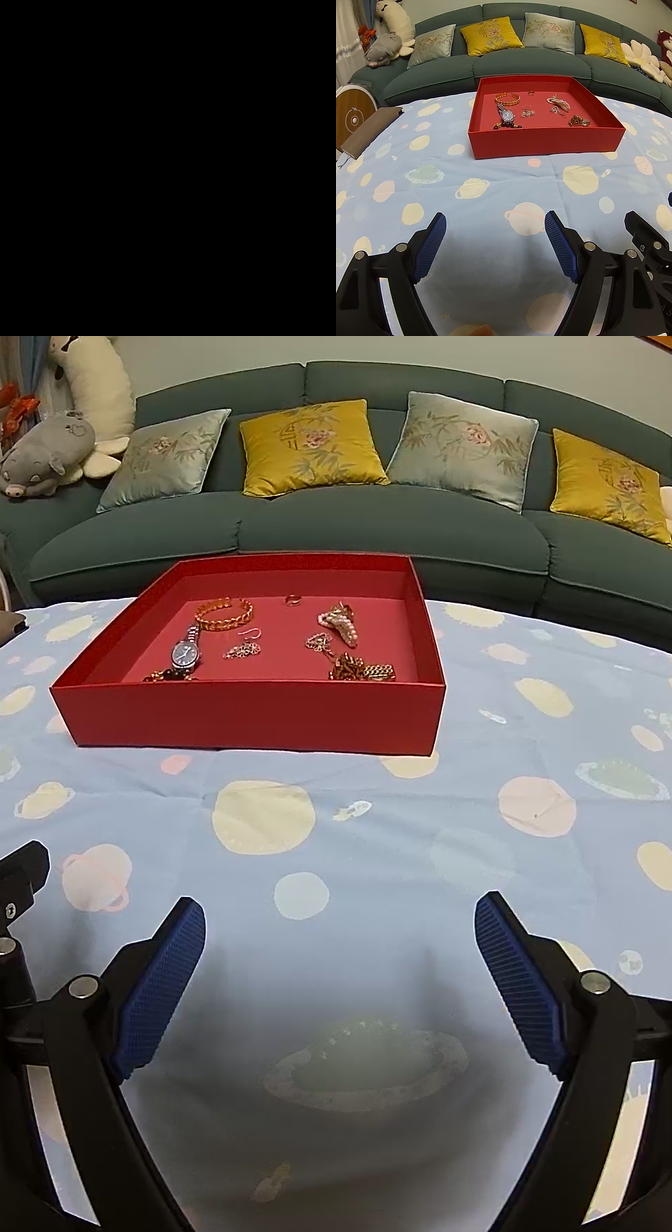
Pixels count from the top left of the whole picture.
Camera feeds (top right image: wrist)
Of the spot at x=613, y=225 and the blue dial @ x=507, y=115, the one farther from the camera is the blue dial @ x=507, y=115.
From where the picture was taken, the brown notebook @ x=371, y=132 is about 31.8 centimetres away.
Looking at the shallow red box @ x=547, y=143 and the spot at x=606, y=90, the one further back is the spot at x=606, y=90.
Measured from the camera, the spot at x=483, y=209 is 18.1 centimetres away.
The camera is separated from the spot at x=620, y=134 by 19.9 centimetres.
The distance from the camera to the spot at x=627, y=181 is 18.9 centimetres.
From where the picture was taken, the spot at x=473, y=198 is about 19.1 centimetres away.
